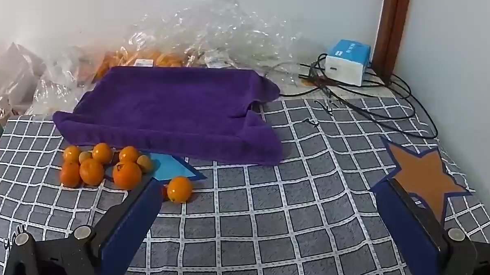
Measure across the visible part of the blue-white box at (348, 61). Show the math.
Actual span: about 9.3 cm
Edges: (327, 55), (367, 67)
Span in the image = sqrt((367 - 327)^2 + (67 - 55)^2) = 42 px
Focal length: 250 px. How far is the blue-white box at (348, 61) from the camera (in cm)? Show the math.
Depth = focal length * actual span / span in the image = 250 * 9.3 / 42 = 55.4 cm
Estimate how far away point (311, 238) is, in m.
0.26
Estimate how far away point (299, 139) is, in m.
0.40
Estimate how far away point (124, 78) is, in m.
0.49
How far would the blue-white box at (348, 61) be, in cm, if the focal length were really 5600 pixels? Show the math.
Depth = focal length * actual span / span in the image = 5600 * 9.3 / 42 = 1240.0 cm
